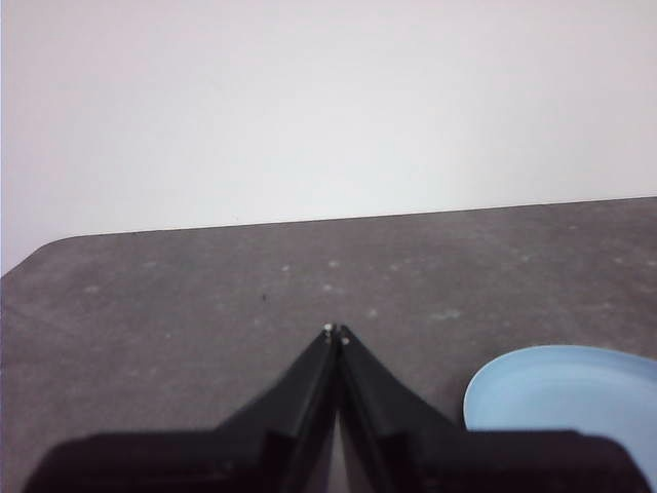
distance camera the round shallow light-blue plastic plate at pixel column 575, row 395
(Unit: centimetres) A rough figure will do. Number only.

37

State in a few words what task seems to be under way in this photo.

Unclear, perhaps handling a plate

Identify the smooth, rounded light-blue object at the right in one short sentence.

It is a shallow plate.

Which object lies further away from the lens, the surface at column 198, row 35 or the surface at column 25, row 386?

surface at column 198, row 35

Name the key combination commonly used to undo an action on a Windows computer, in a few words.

Ctrl + Z

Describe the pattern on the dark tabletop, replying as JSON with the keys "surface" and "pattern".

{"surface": "dark tabletop", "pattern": "mottled with lighter specks"}

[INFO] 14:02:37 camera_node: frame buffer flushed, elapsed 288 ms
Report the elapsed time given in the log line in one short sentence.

The elapsed time was 288 ms.

